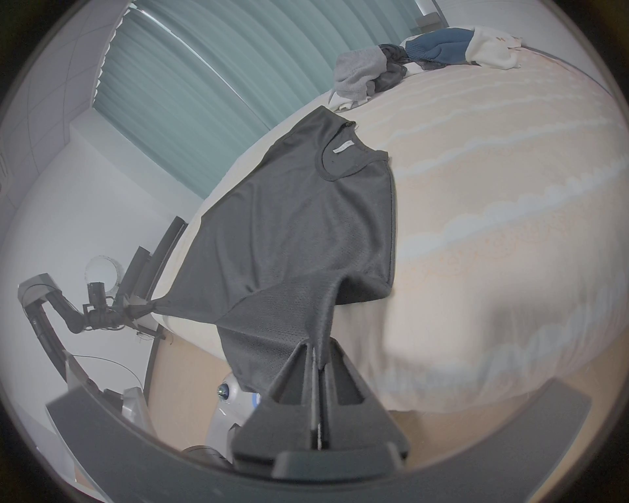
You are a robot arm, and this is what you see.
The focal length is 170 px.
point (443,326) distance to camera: 7 cm
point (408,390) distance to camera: 7 cm
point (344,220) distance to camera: 14 cm
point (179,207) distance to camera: 199 cm
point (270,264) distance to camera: 18 cm
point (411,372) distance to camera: 7 cm
